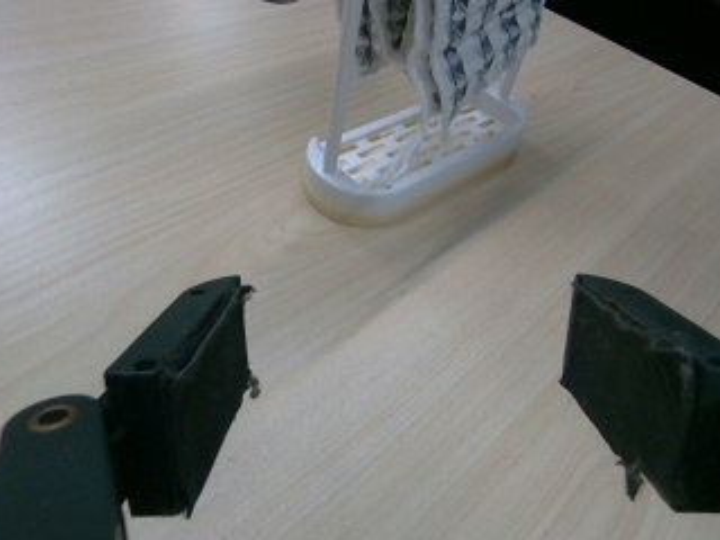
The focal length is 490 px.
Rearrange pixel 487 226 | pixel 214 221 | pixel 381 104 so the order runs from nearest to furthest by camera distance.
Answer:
pixel 214 221 < pixel 487 226 < pixel 381 104

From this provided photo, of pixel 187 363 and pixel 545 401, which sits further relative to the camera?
pixel 545 401

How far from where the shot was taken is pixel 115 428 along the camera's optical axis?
67 mm

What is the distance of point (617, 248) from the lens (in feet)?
0.965

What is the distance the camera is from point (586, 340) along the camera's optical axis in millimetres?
88

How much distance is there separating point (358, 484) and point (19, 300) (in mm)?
168

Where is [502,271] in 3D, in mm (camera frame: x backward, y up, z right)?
(-269, -1, 79)

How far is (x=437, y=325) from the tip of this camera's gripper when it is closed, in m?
0.131

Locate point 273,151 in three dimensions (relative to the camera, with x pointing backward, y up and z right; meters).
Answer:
(-0.308, 0.074, -0.054)

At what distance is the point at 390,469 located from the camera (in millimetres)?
192

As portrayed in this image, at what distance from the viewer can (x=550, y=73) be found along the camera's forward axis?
0.431m

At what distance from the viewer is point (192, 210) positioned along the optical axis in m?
0.267

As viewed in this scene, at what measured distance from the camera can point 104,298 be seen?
224 millimetres

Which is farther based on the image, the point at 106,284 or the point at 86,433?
the point at 106,284

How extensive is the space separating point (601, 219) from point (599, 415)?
0.852 ft

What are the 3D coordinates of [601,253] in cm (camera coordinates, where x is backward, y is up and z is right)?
(-29.0, 1.0, 14.6)

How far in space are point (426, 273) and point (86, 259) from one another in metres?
0.169

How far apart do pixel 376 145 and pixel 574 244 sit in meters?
0.136

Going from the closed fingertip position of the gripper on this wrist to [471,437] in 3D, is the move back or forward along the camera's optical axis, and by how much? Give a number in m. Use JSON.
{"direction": "forward", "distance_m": 0.092}

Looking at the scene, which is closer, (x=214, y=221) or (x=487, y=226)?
(x=214, y=221)

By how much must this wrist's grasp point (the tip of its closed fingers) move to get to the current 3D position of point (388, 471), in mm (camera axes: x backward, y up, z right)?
(-78, -72, -1)

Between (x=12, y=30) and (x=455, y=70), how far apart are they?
342mm

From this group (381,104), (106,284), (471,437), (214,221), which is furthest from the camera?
(381,104)

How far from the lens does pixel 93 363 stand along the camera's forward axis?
203 millimetres

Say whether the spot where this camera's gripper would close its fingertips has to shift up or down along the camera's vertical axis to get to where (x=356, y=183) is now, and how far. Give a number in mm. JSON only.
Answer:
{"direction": "up", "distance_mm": 54}

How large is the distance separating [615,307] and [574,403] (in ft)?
0.527

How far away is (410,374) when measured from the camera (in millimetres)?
220
